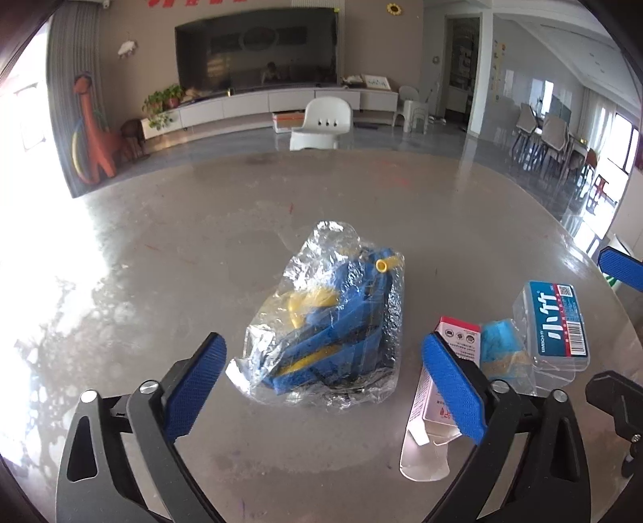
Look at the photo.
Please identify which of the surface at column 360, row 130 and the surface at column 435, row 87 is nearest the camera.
surface at column 360, row 130
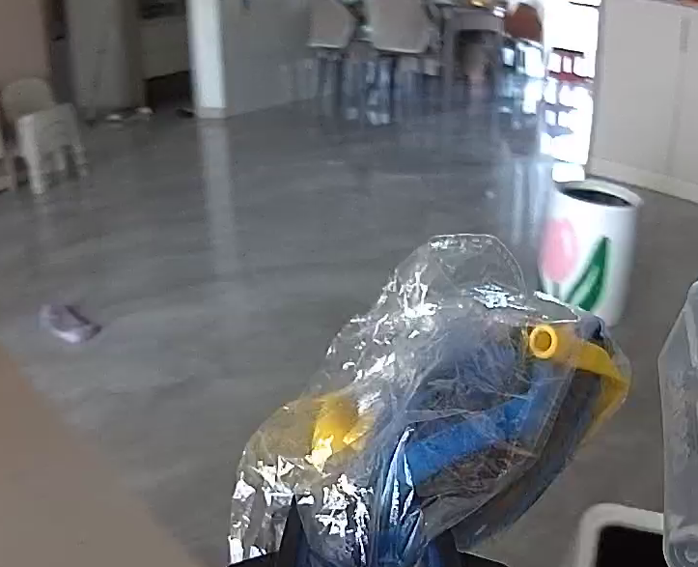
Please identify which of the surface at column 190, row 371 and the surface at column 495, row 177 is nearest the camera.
surface at column 190, row 371
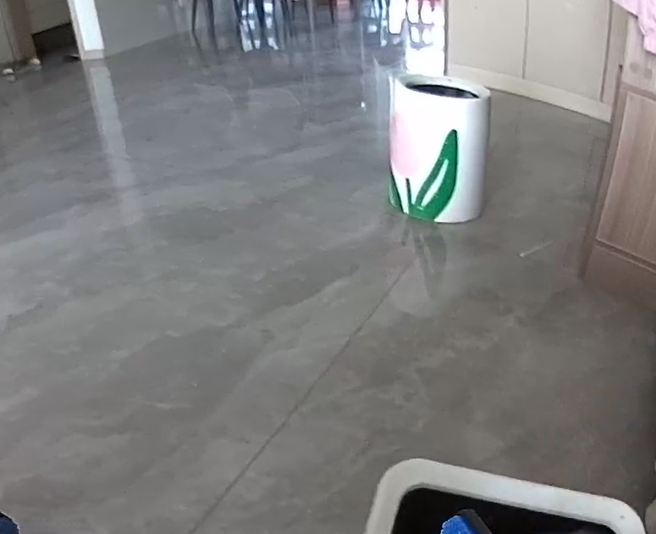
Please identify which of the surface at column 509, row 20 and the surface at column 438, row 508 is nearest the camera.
surface at column 438, row 508
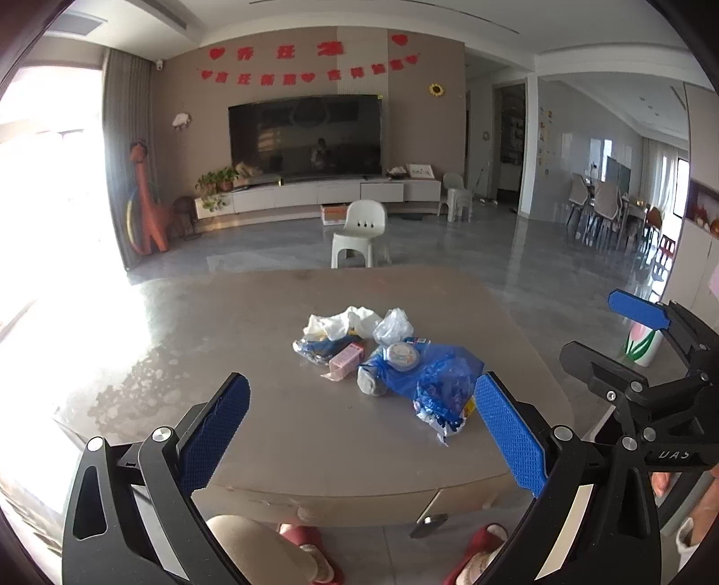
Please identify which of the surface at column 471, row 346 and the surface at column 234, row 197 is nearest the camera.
surface at column 471, row 346
